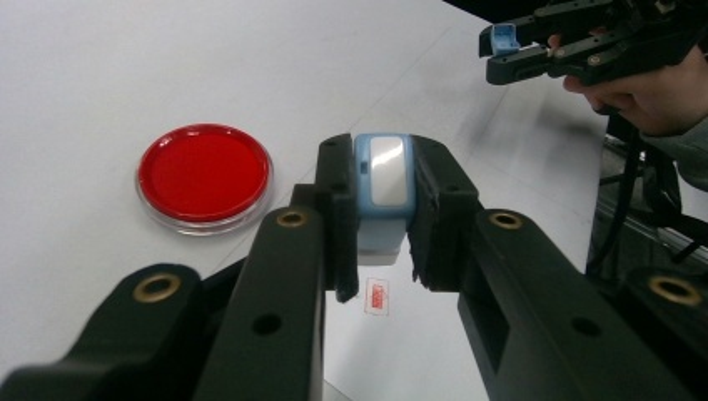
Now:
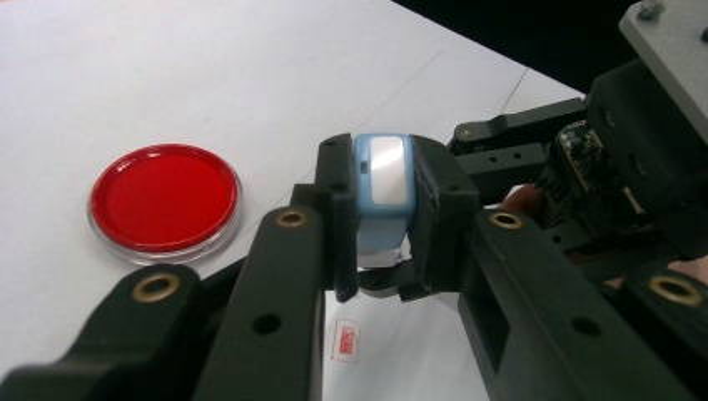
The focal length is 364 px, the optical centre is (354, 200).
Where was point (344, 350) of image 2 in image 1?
[376, 305]
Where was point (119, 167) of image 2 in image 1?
[162, 144]
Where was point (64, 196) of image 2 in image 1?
[111, 173]
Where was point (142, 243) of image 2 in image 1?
[186, 213]
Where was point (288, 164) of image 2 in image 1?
[311, 141]
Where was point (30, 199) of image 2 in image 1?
[82, 177]
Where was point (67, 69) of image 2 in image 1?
[97, 55]
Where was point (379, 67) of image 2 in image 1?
[390, 46]
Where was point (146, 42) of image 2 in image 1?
[167, 27]
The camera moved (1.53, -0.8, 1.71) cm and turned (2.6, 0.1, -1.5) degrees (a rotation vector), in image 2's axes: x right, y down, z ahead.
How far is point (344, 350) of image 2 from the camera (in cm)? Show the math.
In image 1: (376, 305)
Lens distortion: small
Corrected for the turn = (376, 305) rotated by (-2.6, -0.1, 1.5) degrees = (373, 324)
Parallax in x = 373 − 344 = 29 px
Pixels from centre = 373 − 354 = 19 px
Depth = (focal length × move right − pixels from centre × move ahead) ÷ parallax = (364 × 1.53 − 19 × 1.71) ÷ 29 = (556.92 − 32.49) ÷ 29 = 524.43 ÷ 29 = 18.1 cm
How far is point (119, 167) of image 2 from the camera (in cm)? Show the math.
In image 1: (162, 144)
Lens distortion: small
Corrected for the turn = (162, 144) rotated by (-2.6, -0.1, 1.5) degrees = (164, 156)
Parallax in x = 164 − 119 = 45 px
Pixels from centre = 164 − 354 = -190 px
Depth = (focal length × move right − pixels from centre × move ahead) ÷ parallax = (364 × 1.53 − (-190) × 1.71) ÷ 45 = (556.92 − (-324.9)) ÷ 45 = 881.82 ÷ 45 = 19.6 cm
